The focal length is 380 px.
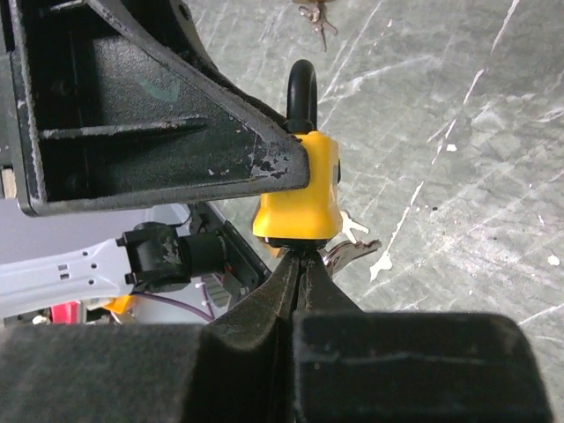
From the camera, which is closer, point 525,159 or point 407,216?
point 525,159

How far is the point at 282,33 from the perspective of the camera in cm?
45.0

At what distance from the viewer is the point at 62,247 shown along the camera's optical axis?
755 mm

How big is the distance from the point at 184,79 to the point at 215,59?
19.36 inches

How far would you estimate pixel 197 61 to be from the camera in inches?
7.08

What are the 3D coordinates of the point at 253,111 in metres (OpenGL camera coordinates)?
(-0.009, 0.031, -0.120)

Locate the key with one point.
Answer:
[352,252]

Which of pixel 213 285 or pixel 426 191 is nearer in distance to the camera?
pixel 426 191

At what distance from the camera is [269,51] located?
47.2cm

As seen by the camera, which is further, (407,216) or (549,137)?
(407,216)

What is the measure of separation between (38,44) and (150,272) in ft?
1.30

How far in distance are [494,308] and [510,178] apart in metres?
0.10

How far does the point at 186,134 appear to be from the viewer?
0.12 metres

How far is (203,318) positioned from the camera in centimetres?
68.0

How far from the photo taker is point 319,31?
402 millimetres

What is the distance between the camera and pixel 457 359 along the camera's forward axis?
0.099ft

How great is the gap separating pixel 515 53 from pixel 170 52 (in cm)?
24.8

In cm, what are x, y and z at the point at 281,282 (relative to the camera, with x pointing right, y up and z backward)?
(0.0, -2.0, -10.6)
